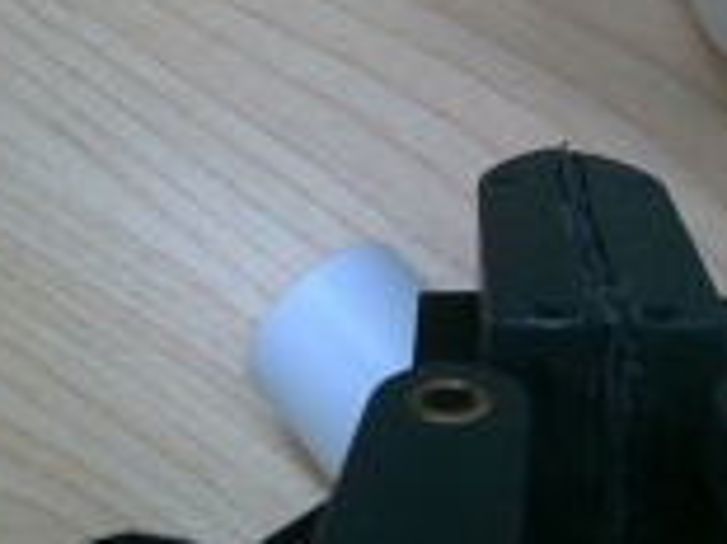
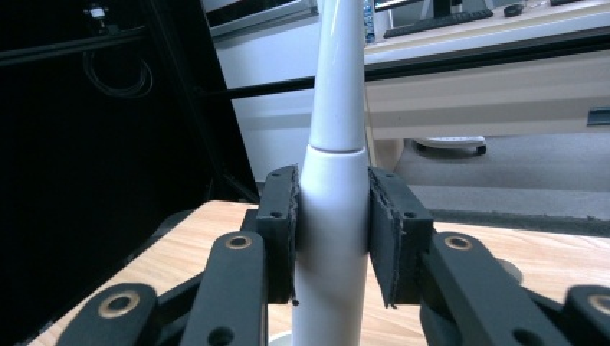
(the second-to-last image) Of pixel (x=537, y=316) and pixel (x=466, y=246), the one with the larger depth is pixel (x=466, y=246).
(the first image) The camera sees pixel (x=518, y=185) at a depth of 97 millimetres.
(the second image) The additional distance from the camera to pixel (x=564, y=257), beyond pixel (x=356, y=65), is 269 millimetres.
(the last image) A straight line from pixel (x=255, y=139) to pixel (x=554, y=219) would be 1347 millimetres long.
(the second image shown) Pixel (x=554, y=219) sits 1142 millimetres from the camera.
